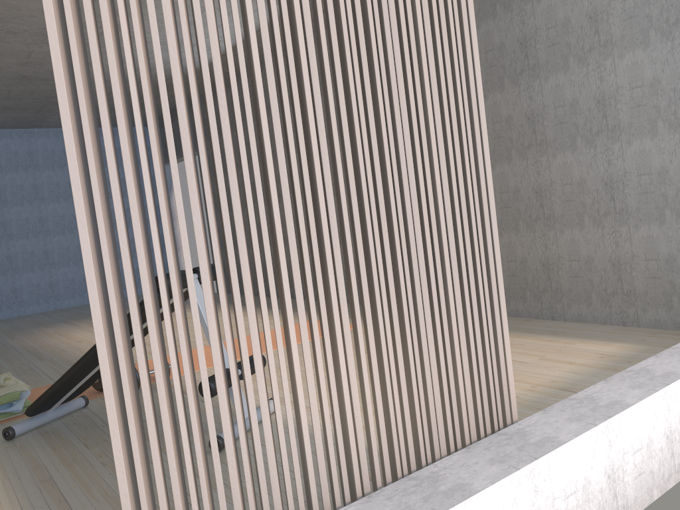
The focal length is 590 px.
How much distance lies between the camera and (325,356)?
1344 millimetres

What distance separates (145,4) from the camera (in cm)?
473

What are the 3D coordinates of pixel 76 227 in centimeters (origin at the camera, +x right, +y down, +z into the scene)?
(-413, -43, 922)

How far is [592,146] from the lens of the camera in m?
3.64

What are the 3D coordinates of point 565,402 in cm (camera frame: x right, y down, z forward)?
(68, 44, 177)

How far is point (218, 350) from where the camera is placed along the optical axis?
1164 mm

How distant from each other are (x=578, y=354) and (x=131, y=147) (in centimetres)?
275

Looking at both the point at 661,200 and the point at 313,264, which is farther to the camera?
the point at 661,200

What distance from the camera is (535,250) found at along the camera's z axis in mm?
4082

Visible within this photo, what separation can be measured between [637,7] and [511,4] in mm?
880

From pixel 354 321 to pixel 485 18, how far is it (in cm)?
344

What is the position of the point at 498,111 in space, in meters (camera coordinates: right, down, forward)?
(1.12, -1.01, 4.17)

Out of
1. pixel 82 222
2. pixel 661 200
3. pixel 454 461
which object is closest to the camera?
pixel 82 222

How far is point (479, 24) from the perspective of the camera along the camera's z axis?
4195 mm

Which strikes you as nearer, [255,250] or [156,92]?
[255,250]

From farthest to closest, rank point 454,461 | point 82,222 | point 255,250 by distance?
point 454,461 → point 255,250 → point 82,222

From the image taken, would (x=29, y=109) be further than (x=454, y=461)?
Yes

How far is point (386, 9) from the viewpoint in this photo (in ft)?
4.72

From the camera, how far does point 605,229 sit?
365cm

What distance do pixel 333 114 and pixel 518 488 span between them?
0.97m

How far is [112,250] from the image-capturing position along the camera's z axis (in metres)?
1.07

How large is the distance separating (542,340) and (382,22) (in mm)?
2623

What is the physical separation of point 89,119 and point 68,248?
29.4 feet
